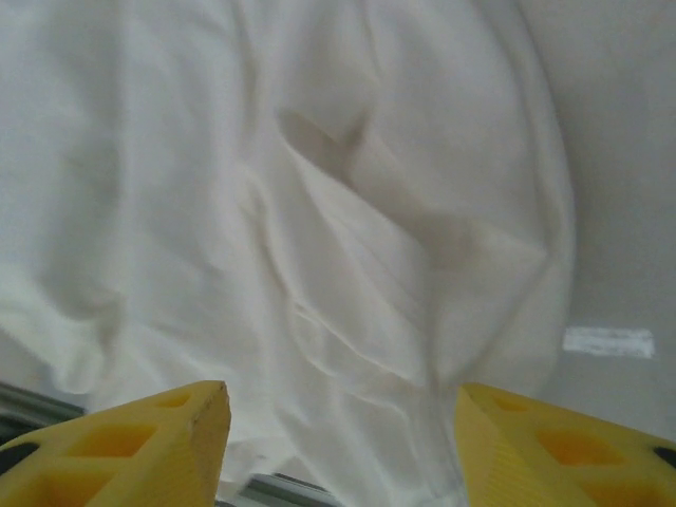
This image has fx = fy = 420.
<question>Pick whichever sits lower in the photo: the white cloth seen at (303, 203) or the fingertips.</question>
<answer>the fingertips</answer>
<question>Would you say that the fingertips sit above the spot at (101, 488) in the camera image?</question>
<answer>yes</answer>
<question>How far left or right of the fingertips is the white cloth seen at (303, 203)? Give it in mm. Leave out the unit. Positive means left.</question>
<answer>14</answer>
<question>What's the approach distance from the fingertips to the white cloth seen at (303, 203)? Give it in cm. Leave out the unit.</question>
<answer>8</answer>
